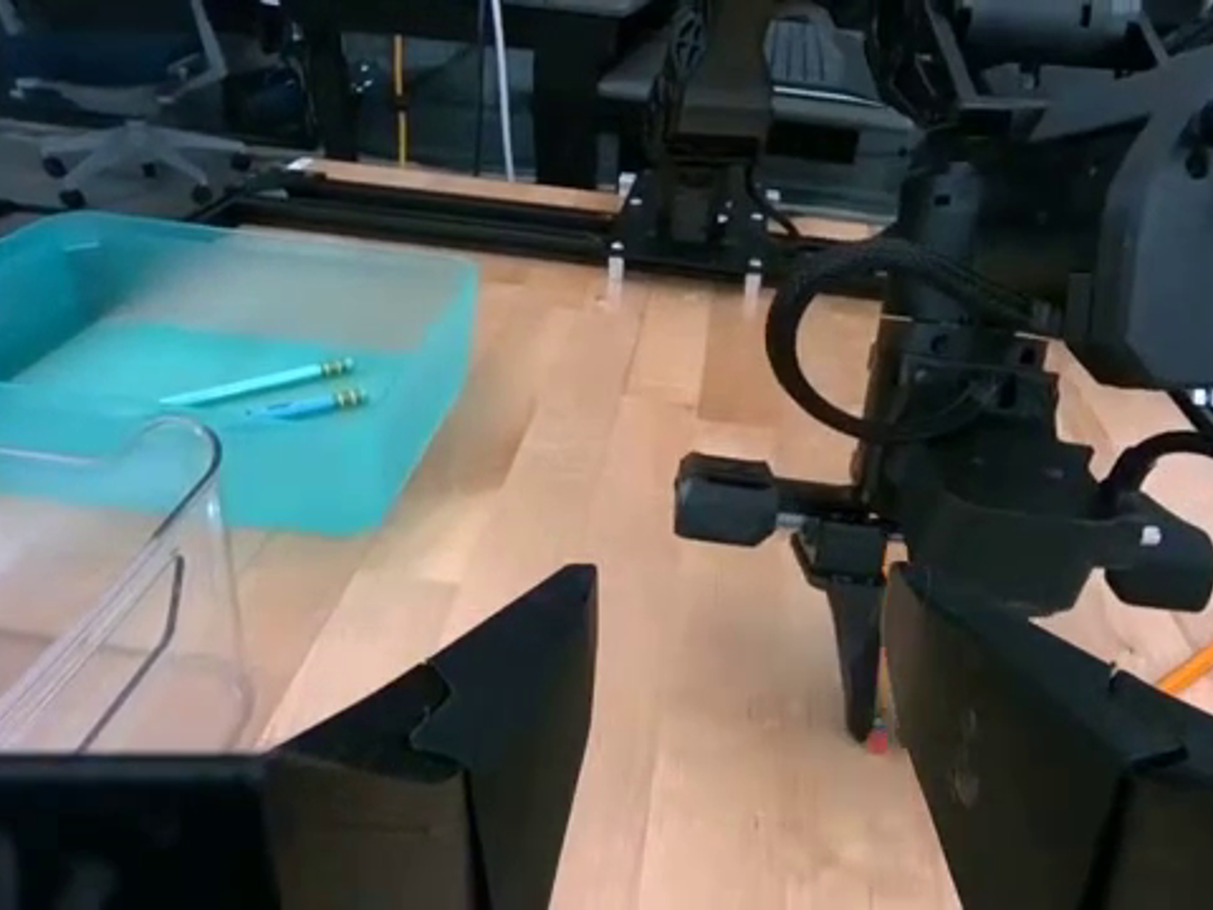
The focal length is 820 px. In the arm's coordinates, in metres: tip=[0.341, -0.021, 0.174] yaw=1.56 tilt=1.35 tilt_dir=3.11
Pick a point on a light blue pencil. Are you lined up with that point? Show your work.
Light blue pencil: at (329, 367)
Where the gripper would land, going straight down: below the picture
Error right in the picture ~ -0.196 m
Error up in the picture ~ 0.347 m
Picture right, in the arm's axes = (cos(yaw), sin(yaw)) = (cos(1.56), sin(1.56)) = (0.011, 1.000)
Picture up, in the arm's axes = (-sin(yaw), cos(yaw)) = (-1.000, 0.011)
Move = error right * picture right + error up * picture up = -0.196 * (0.011, 1.000) + 0.347 * (-1.000, 0.011) = (-0.349, -0.192) m
Goal = tip + move = (0.341, -0.021) + (-0.349, -0.192) = (-0.008, -0.213) m
Length of the move = sqrt((-0.349)**2 + (-0.192)**2) = 0.398 m
Lined up (within 0.02 m)? 0.398 >= 0.02, so no
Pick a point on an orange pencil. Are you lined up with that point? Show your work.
Orange pencil: at (1206, 666)
Where the gripper would land, going straight down: below the picture
Error right in the picture ~ 0.242 m
Error up in the picture ~ 0.172 m
Picture right, in the arm's axes = (cos(yaw), sin(yaw)) = (cos(1.56), sin(1.56)) = (0.011, 1.000)
Picture up, in the arm's axes = (-sin(yaw), cos(yaw)) = (-1.000, 0.011)
Move = error right * picture right + error up * picture up = 0.242 * (0.011, 1.000) + 0.172 * (-1.000, 0.011) = (-0.169, 0.244) m
Goal = tip + move = (0.341, -0.021) + (-0.169, 0.244) = (0.172, 0.223) m
Length of the move = sqrt((-0.169)**2 + 0.244**2) = 0.297 m
Lined up (within 0.02 m)? 0.297 >= 0.02, so no
